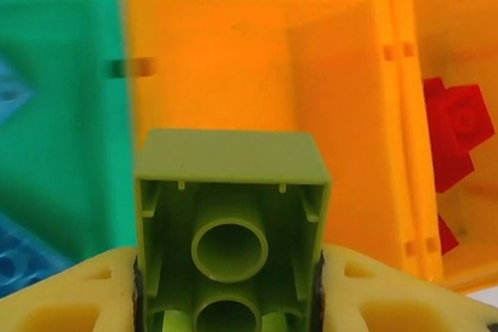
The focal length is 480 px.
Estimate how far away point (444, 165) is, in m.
0.28
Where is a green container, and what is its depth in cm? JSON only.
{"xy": [53, 167], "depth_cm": 23.1}
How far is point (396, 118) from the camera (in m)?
0.21
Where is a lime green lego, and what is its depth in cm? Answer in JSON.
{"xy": [232, 202], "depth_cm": 7.7}
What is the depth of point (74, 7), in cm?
17.1
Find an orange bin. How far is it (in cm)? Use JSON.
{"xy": [232, 52], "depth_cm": 26.6}
